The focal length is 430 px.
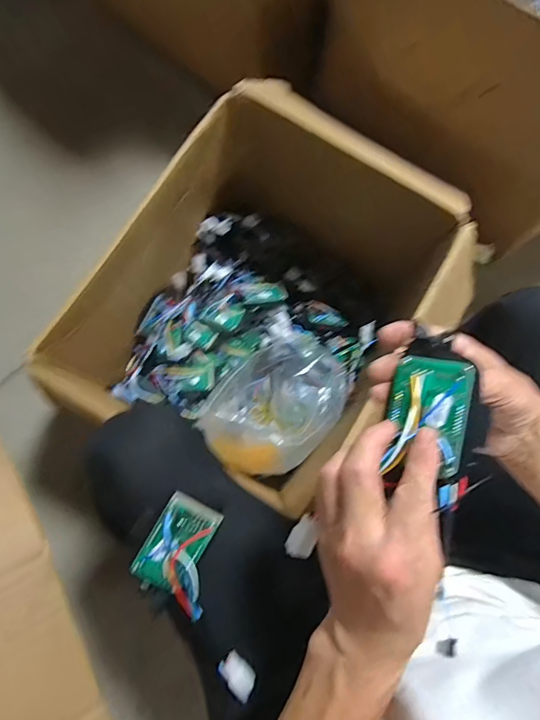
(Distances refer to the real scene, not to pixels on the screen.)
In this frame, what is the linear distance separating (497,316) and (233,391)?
1.535 feet

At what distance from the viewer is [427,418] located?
0.973ft

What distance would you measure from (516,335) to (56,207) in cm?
107.2

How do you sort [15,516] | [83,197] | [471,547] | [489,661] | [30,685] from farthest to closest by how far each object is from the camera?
[83,197] → [471,547] → [15,516] → [30,685] → [489,661]

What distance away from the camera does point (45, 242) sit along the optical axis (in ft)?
3.537

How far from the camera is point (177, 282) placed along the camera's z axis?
85.1 cm

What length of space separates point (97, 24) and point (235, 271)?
728 mm

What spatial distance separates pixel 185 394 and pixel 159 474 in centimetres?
34.6

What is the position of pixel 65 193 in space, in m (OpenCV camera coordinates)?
(-0.517, -0.421, 1.089)

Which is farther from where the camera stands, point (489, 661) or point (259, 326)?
point (259, 326)

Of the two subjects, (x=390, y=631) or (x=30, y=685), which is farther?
(x=30, y=685)

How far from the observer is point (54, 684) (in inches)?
22.90

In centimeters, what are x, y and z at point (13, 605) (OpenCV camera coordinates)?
(-35.9, 34.3, 60.3)

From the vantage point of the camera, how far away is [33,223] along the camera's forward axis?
105.9cm

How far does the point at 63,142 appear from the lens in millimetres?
1063

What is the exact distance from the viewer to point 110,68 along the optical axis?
1045mm

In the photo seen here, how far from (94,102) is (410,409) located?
1140mm

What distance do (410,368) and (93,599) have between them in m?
0.761

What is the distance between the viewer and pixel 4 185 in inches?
39.87

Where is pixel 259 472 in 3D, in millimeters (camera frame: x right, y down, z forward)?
(-19, 194, 742)

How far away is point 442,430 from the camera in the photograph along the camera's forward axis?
290 mm

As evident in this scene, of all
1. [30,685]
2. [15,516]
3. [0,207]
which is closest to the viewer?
[30,685]

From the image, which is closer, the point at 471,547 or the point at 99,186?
the point at 471,547
